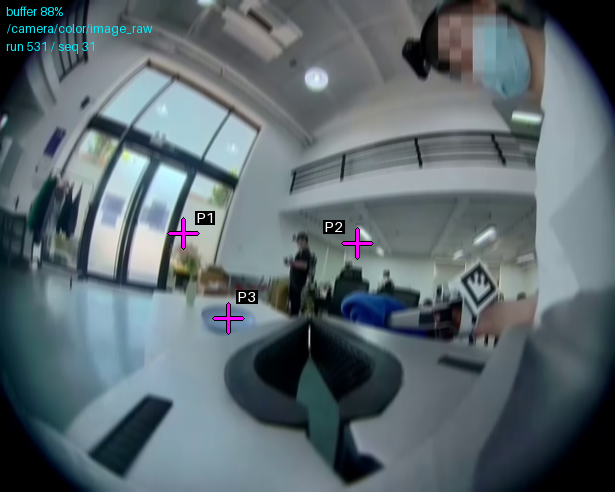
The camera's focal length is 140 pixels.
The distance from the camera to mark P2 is 6.06 m.
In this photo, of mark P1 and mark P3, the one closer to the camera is mark P3.
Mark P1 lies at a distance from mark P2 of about 5.92 m.
